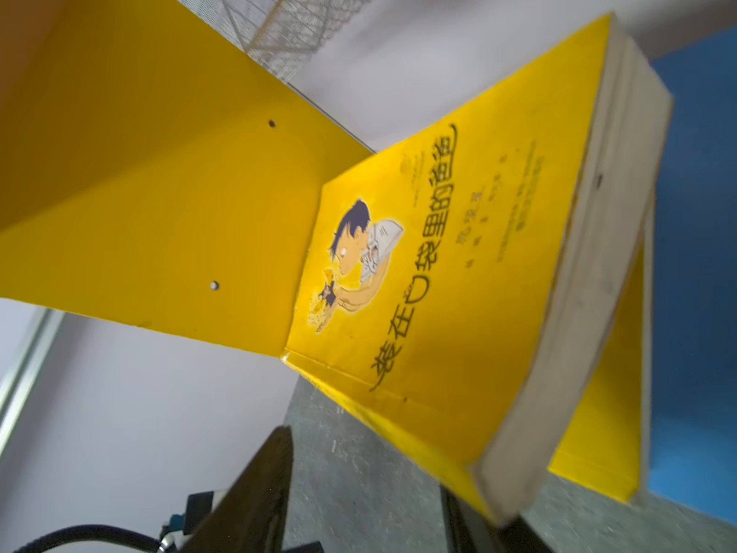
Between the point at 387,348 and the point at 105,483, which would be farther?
the point at 105,483

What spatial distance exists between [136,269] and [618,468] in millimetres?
252

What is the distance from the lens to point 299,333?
8.73 inches

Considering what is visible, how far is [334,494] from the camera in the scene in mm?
448

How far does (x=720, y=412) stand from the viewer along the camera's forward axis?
117 millimetres

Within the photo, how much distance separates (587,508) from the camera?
0.802 ft

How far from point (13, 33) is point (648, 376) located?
299 millimetres

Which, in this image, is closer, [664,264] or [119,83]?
[664,264]

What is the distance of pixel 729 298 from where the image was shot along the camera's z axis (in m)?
0.12

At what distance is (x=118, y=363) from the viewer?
1.557 feet

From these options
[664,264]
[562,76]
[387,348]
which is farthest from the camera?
[664,264]

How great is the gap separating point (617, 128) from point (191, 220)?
0.745ft

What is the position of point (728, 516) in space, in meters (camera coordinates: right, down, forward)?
(0.122, 0.077, 0.109)

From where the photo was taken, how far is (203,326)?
0.706 ft

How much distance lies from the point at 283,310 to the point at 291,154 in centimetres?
12.2

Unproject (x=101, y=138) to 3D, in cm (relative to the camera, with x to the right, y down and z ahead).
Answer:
(-16.0, -7.8, 18.0)

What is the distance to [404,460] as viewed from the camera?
37.9 cm
